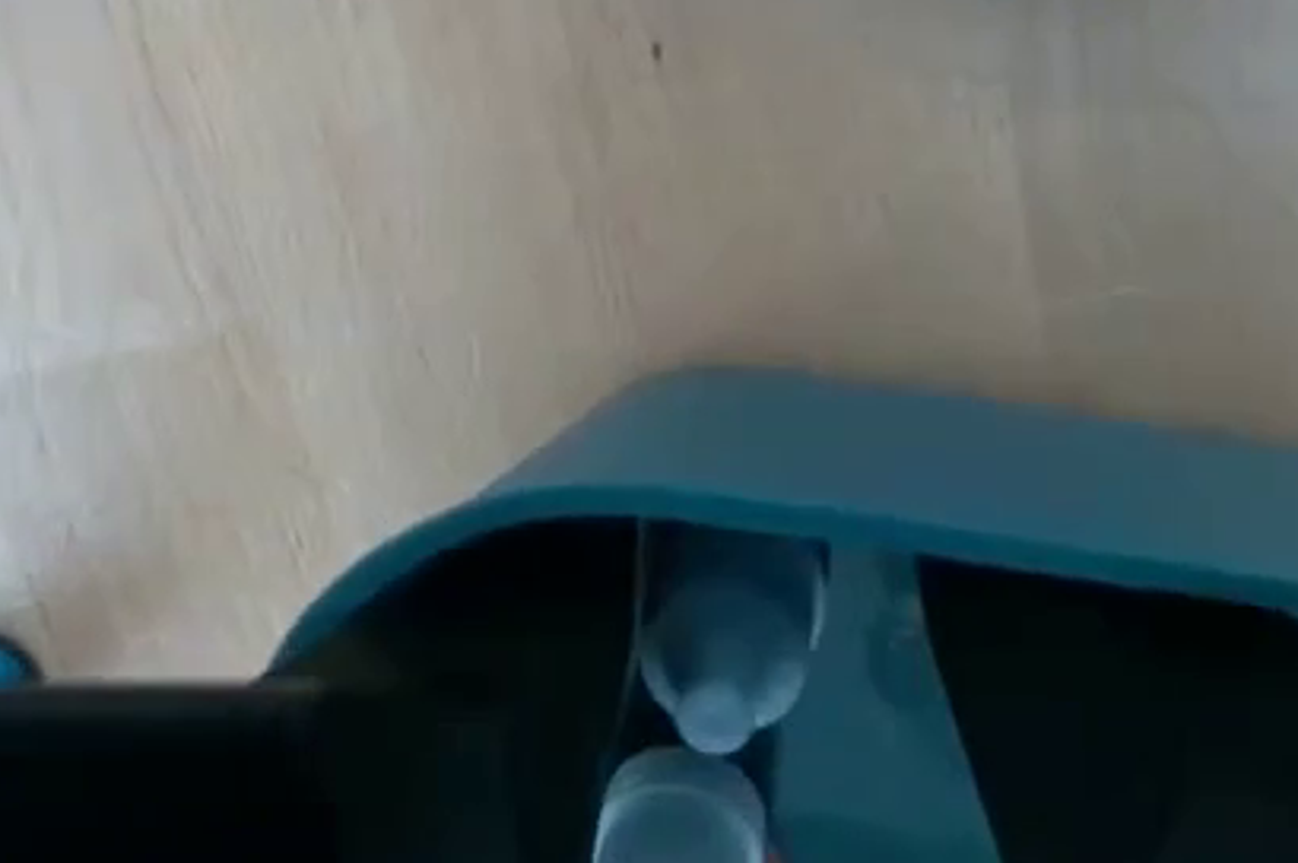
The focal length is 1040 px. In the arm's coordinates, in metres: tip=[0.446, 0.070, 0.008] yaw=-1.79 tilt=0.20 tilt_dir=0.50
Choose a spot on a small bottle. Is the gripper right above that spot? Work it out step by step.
Small bottle: pixel (737, 582)
Going straight down, the gripper lands at: (793, 425)
Gap right in the picture: about -0.004 m
Gap up in the picture: about -0.008 m
Picture right, in the arm's axes = (cos(yaw), sin(yaw)) = (cos(-1.79), sin(-1.79)) = (-0.217, -0.976)
Picture up, in the arm's axes = (-sin(yaw), cos(yaw)) = (0.976, -0.217)
Move = gap right * picture right + gap up * picture up = -0.004 * (-0.217, -0.976) + (-0.008) * (0.976, -0.217) = (-0.007, 0.006) m
New position = tip + move = (0.446, 0.070) + (-0.007, 0.006) = (0.439, 0.076) m
Distance to move = sqrt((-0.007)^2 + 0.006^2) = 0.009 m
Lined up (within 0.02 m)? 0.009 < 0.02, so yes
